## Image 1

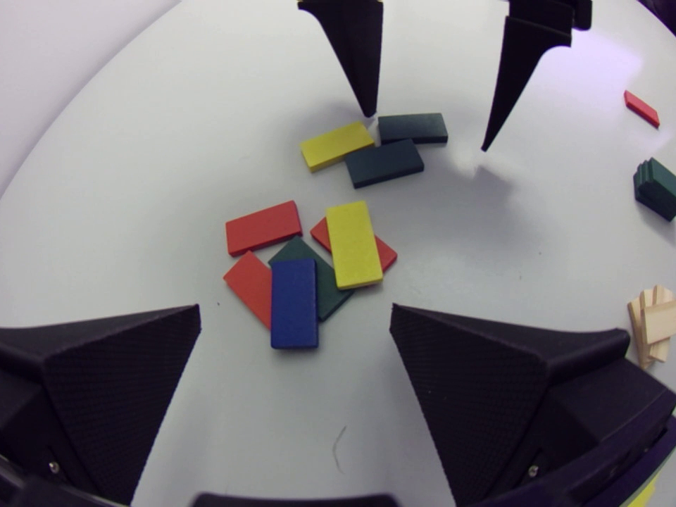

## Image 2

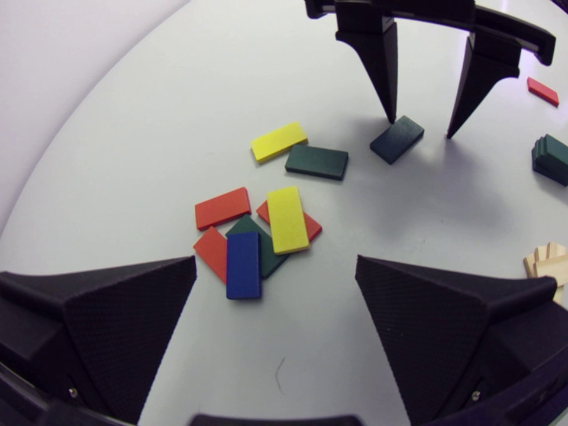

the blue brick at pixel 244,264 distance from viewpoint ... 16.0 centimeters
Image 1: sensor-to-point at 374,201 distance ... 17.1 centimeters
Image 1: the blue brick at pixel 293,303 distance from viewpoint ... 14.3 centimeters
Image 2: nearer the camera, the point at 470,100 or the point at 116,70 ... the point at 470,100
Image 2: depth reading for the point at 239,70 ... 26.8 centimeters
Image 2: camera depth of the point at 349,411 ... 11.8 centimeters
